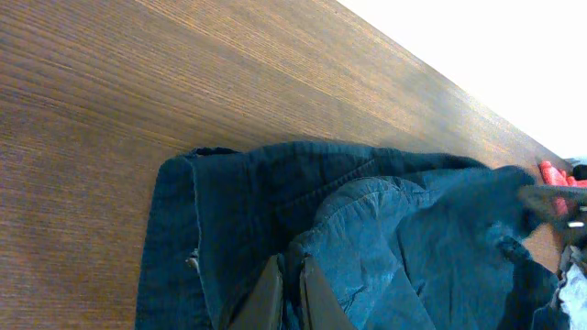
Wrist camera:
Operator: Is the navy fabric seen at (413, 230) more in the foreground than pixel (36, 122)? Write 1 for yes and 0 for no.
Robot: 0
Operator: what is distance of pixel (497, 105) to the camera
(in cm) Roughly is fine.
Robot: about 56 centimeters
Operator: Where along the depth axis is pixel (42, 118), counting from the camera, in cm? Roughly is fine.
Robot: about 17 centimeters
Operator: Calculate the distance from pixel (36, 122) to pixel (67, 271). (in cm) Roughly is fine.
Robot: about 8 centimeters
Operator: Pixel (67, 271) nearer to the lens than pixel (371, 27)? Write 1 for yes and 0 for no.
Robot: 1
